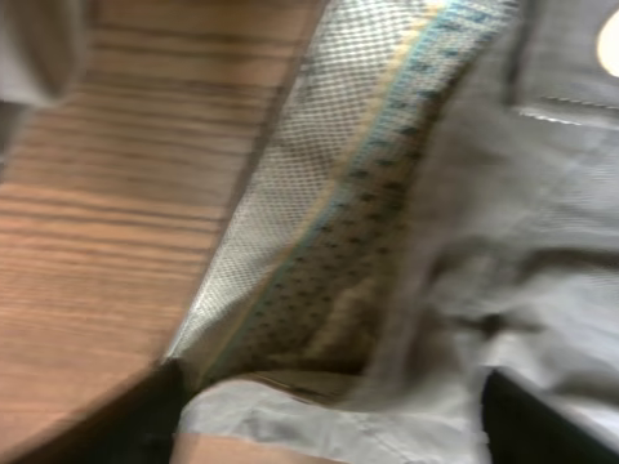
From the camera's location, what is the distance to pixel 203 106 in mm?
106

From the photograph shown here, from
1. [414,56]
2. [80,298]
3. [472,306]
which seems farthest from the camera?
[80,298]

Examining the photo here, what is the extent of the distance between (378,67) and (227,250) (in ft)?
0.253

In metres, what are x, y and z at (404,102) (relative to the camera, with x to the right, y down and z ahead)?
(0.022, -0.030, 0.097)

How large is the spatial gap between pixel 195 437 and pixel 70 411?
0.237ft

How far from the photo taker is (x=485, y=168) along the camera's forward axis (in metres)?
0.100

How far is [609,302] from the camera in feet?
0.401

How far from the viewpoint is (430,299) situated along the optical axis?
0.128 metres

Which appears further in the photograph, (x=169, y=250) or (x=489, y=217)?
(x=169, y=250)

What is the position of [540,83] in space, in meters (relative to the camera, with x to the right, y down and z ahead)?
(0.049, -0.032, 0.086)

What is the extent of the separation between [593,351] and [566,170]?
3.20 inches

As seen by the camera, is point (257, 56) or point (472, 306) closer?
point (257, 56)

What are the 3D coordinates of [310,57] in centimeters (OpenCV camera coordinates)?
(0.0, -4.0, 9.5)

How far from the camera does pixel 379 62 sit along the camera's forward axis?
0.092 meters

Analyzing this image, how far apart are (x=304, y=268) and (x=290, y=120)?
0.167 ft

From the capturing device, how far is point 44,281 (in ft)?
0.533

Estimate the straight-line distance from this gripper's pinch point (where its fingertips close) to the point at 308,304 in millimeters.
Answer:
54

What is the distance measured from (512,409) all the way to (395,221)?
59 mm

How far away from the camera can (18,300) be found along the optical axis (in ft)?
0.569

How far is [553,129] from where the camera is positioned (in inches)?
3.60

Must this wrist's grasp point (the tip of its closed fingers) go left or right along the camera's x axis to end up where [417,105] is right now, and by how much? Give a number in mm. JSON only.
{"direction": "right", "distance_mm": 20}

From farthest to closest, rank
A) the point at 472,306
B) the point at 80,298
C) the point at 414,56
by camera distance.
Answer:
the point at 80,298 > the point at 472,306 > the point at 414,56

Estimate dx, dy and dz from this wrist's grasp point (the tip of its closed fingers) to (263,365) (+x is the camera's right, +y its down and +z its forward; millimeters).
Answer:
(-24, 21, 79)

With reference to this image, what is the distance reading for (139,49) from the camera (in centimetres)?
9.8

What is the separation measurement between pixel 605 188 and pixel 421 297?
0.058 meters

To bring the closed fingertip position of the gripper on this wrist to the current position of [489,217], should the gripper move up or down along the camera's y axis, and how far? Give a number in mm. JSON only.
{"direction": "up", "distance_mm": 38}

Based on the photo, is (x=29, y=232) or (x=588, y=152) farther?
(x=29, y=232)
